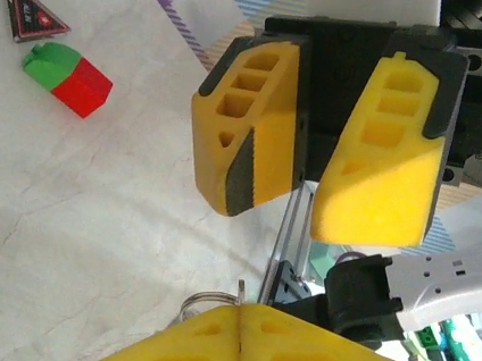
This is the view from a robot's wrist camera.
### how long is the thing, the red-and-green block
[centimetres] Answer in JSON.
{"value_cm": 7.5}

### please estimate depth for the red-and-green block
[centimetres] Answer in JSON.
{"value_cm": 38.4}

### Teleop here, how wide is the red-and-green block so I can set the jaws? [centimetres] Answer in JSON.
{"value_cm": 4.1}

